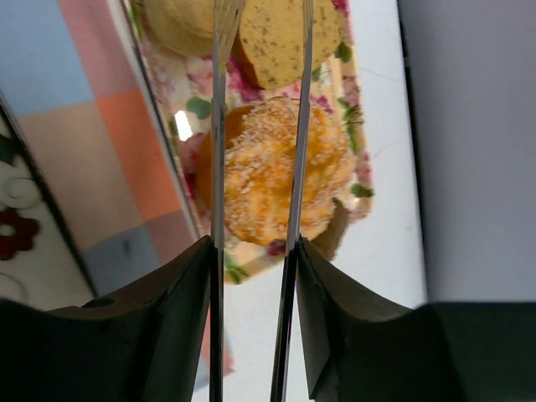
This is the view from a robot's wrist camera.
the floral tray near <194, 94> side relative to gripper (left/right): left
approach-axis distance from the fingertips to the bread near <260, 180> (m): 0.086
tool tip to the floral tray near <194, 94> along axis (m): 0.168
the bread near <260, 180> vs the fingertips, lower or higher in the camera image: higher
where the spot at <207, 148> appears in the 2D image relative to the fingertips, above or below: above
